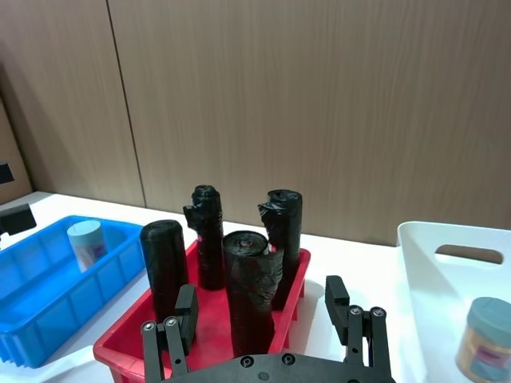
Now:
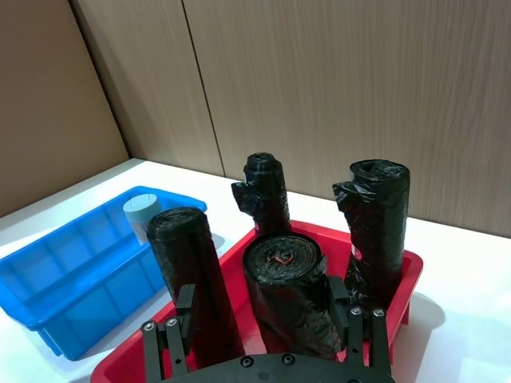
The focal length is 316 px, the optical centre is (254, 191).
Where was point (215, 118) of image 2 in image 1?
[141, 156]
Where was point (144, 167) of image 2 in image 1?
[54, 199]
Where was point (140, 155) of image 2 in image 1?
[47, 189]
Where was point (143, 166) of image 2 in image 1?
[52, 199]
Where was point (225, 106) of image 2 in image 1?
[152, 147]
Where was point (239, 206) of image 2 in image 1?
[188, 223]
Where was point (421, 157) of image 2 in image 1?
[304, 190]
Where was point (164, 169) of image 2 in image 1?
[79, 202]
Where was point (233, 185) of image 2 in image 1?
[184, 208]
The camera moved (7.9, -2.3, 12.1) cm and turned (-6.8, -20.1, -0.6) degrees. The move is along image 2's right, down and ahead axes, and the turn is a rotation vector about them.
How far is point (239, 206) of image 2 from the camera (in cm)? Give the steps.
In image 1: (188, 223)
Lens distortion: small
Corrected for the turn = (188, 223) rotated by (6.8, 20.1, 0.6) degrees = (300, 185)
Disparity in x = 300 - 239 = 61 px
Pixels from centre = 300 - 254 = 46 px
Depth = (focal length · move right - pixels from centre · move ahead) / disparity = (316 · 7.9 - 46 · 12.1) / 61 = (2496.4 - 556.6) / 61 = 1939.8 / 61 = 31.8 cm
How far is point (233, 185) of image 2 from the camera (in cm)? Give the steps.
In image 1: (184, 208)
Lens distortion: small
Corrected for the turn = (184, 208) rotated by (6.8, 20.1, 0.6) degrees = (296, 170)
Disparity in x = 296 - 233 = 63 px
Pixels from centre = 296 - 254 = 42 px
Depth = (focal length · move right - pixels from centre · move ahead) / disparity = (316 · 7.9 - 42 · 12.1) / 63 = (2496.4 - 508.2) / 63 = 1988.2 / 63 = 31.6 cm
